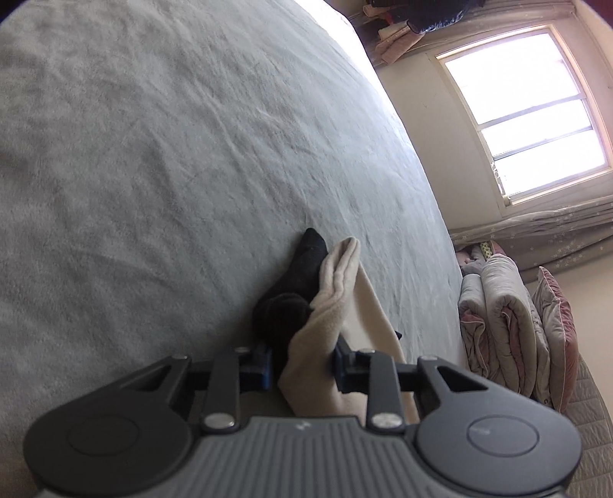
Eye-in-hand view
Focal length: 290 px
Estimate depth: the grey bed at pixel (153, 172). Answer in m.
0.126 meters.
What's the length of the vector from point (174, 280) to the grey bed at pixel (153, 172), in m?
0.056 meters.
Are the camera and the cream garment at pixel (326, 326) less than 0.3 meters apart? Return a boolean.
True
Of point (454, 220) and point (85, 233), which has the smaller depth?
Point (85, 233).
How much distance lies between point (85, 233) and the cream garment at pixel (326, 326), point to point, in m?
0.115 meters.
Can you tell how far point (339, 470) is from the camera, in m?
0.046 meters.
